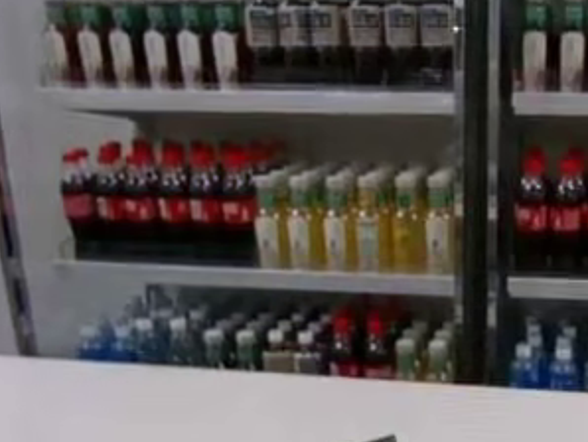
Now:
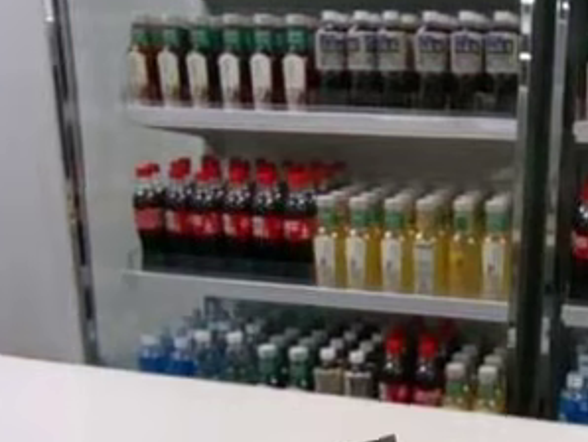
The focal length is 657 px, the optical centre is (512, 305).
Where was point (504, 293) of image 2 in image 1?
[449, 267]
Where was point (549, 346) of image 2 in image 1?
[496, 318]
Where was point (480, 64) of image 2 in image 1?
[415, 37]
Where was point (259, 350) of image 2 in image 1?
[205, 336]
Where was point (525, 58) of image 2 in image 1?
[458, 31]
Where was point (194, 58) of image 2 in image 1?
[117, 36]
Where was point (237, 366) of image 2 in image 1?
[183, 354]
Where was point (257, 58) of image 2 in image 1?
[184, 35]
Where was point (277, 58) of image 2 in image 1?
[205, 35]
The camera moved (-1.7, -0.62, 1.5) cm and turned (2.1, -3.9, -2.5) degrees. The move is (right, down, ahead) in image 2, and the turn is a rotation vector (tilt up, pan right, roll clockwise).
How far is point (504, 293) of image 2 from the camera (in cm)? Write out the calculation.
Same point in image 1: (449, 267)
Lens distortion: small
Without the rotation = (449, 267) rotated by (-2.1, 3.9, 2.5) degrees = (495, 290)
Disparity in x = 495 - 504 = -9 px, too small to triangulate
Depth ≈ 132.6 cm
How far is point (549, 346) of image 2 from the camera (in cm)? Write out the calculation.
Same point in image 1: (496, 318)
Lens distortion: small
Without the rotation = (496, 318) rotated by (-2.1, 3.9, 2.5) degrees = (540, 342)
Disparity in x = 540 - 549 = -9 px, too small to triangulate
Depth ≈ 125.2 cm
